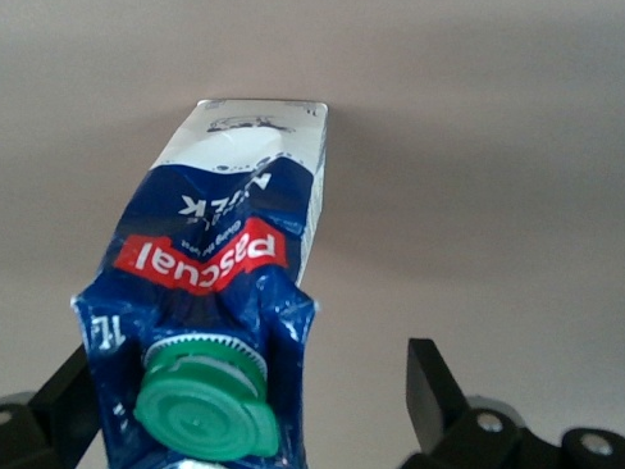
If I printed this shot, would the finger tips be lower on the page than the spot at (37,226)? yes
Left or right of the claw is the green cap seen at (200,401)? left
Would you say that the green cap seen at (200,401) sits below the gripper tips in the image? yes
